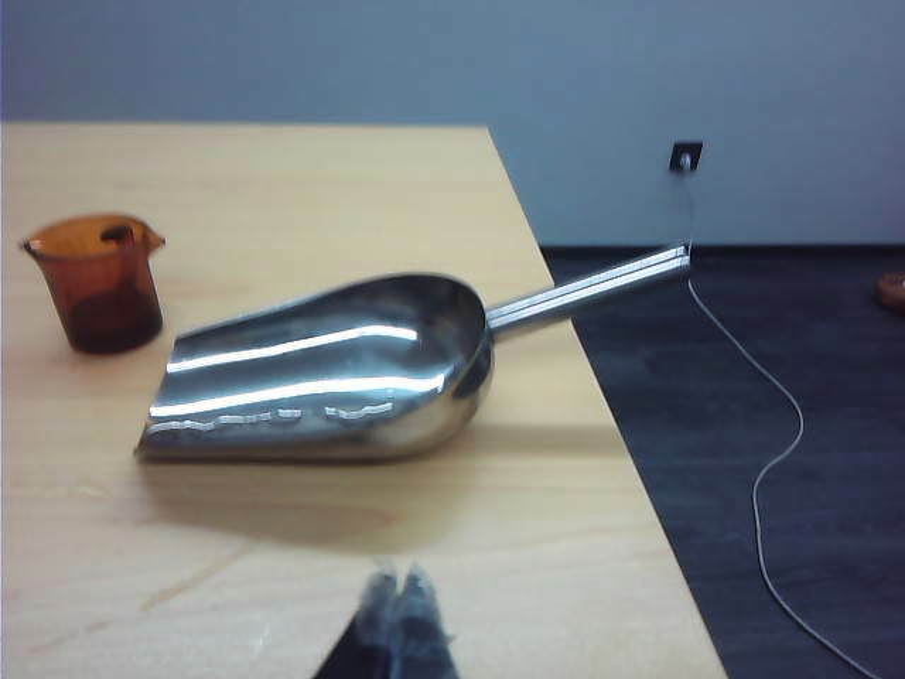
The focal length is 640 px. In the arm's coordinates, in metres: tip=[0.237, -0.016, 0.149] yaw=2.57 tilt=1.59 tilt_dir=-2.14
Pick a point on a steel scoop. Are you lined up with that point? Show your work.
Steel scoop: at (327, 371)
Going straight down, the gripper lands: below the image
Offset right in the image ≈ -0.058 m
Offset up in the image ≈ 0.202 m
Image right, in the arm's axes = (cos(yaw), sin(yaw)) = (cos(2.57), sin(2.57)) = (-0.841, 0.541)
Image up, in the arm's axes = (-sin(yaw), cos(yaw)) = (-0.541, -0.841)
Move = offset right × image right + offset up × image up = -0.058 × (-0.841, 0.541) + 0.202 × (-0.541, -0.841) = (-0.061, -0.201) m
Goal = tip + move = (0.237, -0.016) + (-0.061, -0.201) = (0.176, -0.217) m
Distance to move = √((-0.061)² + (-0.201)²) = 0.210 m
Lined up (within 0.02 m)? 0.210 ≥ 0.02, so no
